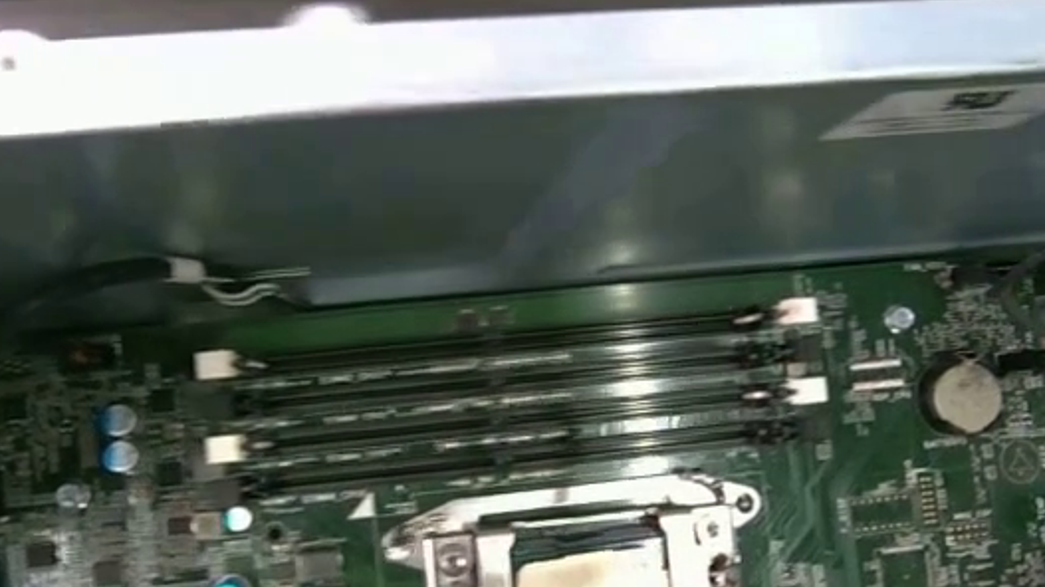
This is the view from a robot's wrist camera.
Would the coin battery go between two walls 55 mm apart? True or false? true
